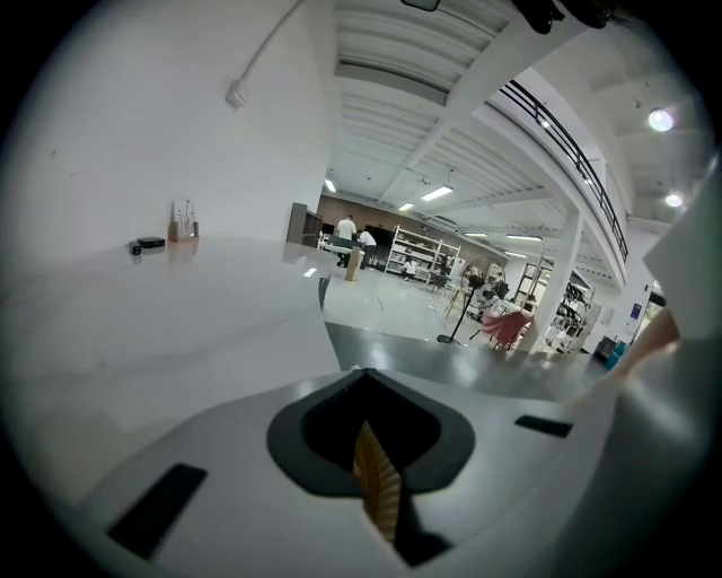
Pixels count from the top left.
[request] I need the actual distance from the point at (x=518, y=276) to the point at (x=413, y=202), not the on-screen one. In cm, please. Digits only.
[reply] 355.2
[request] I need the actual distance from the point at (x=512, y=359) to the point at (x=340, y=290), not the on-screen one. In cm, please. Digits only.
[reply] 283.8
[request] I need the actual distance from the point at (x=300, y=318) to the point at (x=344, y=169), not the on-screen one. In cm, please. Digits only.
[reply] 444.6
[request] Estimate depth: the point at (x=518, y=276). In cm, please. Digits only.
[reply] 373.6
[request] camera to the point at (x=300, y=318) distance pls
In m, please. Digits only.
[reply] 0.218
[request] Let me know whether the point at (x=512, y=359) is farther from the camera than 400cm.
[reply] No
